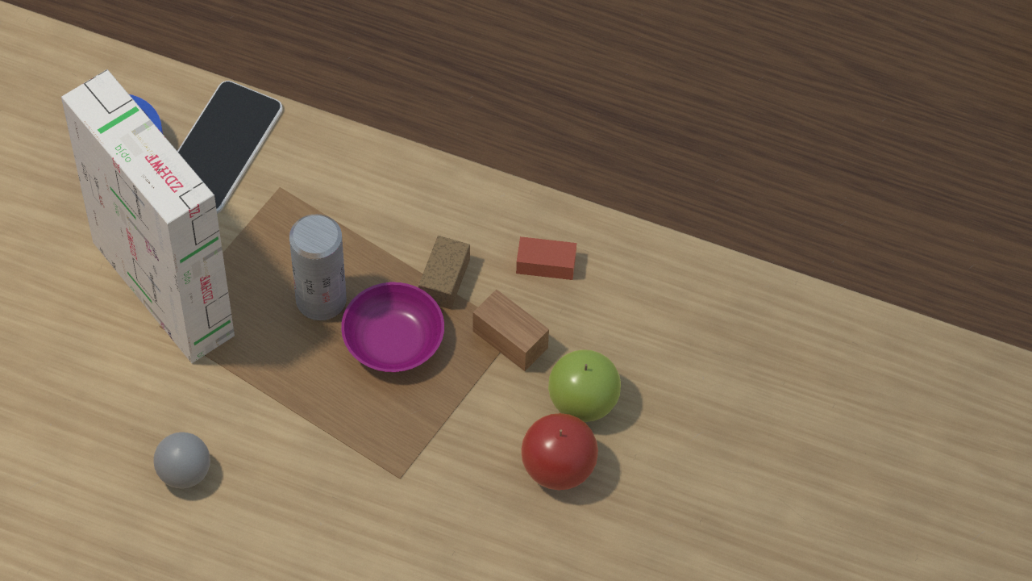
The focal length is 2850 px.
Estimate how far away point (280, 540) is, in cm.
284.9
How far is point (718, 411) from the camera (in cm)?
292.9
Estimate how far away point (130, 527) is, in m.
2.85
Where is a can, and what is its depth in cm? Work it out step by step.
Location: (318, 266)
Edges: (293, 269), (343, 264)
Span in pixels = √((343 − 293)² + (269 − 264)²) = 50 px
True span ≈ 5.2 cm
Distance from the camera = focal length × true span ÷ span in pixels = 2850 × 5.2 ÷ 50 = 296.4 cm
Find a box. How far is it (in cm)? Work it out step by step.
Location: (150, 215)
Edges: (63, 108), (231, 313)
Span in pixels = √((231 − 63)² + (313 − 108)²) = 265 px
True span ≈ 27.8 cm
Distance from the camera = focal length × true span ÷ span in pixels = 2850 × 27.8 ÷ 265 = 299.0 cm
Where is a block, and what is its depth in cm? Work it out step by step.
Location: (546, 258)
Edges: (518, 255), (574, 261)
Span in pixels = √((574 − 518)² + (261 − 255)²) = 56 px
True span ≈ 5.9 cm
Distance from the camera = focal length × true span ÷ span in pixels = 2850 × 5.9 ÷ 56 = 300.3 cm
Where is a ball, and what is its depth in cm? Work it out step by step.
Location: (181, 460)
Edges: (153, 460), (210, 460)
Span in pixels = 210 − 153 = 57 px
True span ≈ 5.6 cm
Distance from the camera = focal length × true span ÷ span in pixels = 2850 × 5.6 ÷ 57 = 280.0 cm
